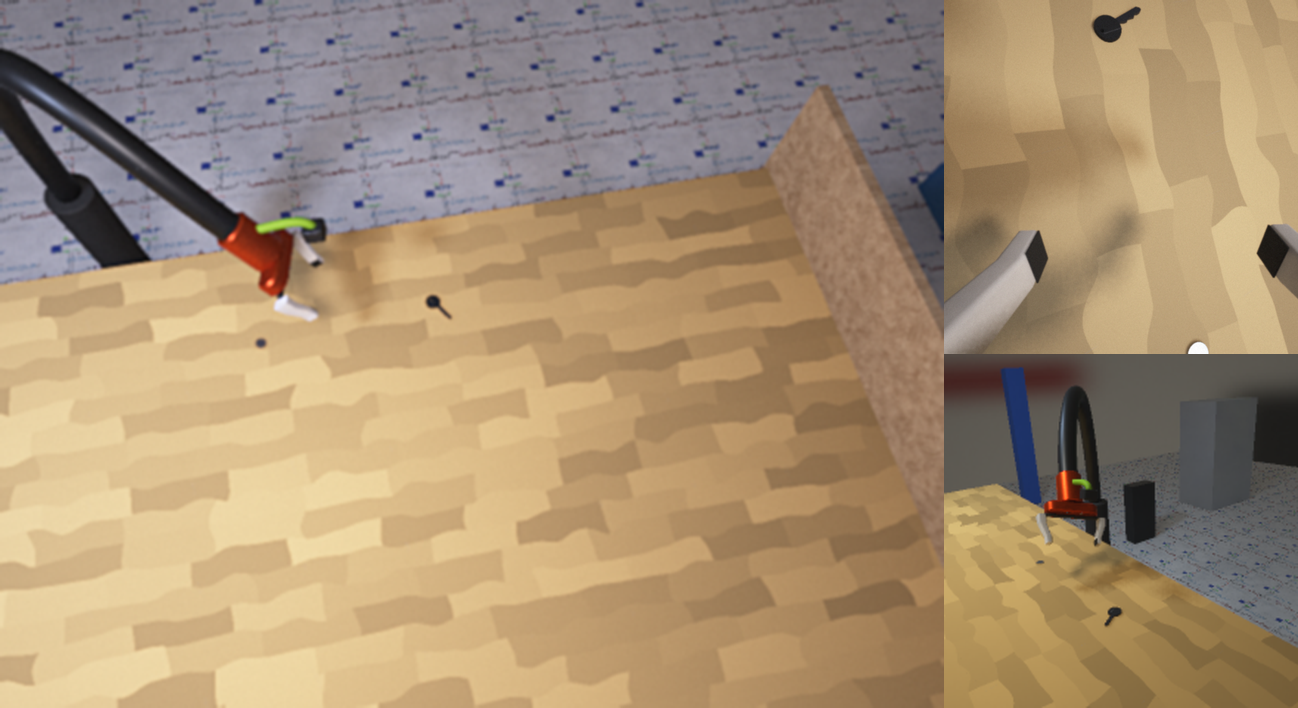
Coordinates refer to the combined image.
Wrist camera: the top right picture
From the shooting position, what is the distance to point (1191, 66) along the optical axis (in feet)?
0.71

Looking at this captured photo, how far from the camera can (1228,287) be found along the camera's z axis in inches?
7.26

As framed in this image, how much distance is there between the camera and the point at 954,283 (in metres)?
0.14

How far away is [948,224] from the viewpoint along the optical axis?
148mm

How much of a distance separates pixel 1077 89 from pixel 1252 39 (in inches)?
8.92

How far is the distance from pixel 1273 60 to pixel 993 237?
1.152 ft

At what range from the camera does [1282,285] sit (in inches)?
7.74

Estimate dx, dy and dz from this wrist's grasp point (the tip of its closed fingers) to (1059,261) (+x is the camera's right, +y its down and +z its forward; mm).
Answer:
(-63, 32, 58)

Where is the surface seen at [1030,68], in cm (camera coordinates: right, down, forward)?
(-7.7, -9.3, 17.9)

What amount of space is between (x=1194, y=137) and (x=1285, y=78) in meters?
0.16

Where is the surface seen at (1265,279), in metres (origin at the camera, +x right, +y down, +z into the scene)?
(0.141, 0.100, 0.194)

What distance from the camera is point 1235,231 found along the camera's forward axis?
0.20m

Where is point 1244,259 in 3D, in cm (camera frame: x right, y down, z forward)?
(11.9, 8.0, 19.2)

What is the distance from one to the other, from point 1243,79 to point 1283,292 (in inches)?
9.01

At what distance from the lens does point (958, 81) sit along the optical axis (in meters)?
0.17

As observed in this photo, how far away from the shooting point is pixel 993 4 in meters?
0.18

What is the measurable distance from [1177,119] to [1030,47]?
148 millimetres

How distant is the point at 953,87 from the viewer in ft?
0.54

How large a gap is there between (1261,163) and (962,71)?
0.29m
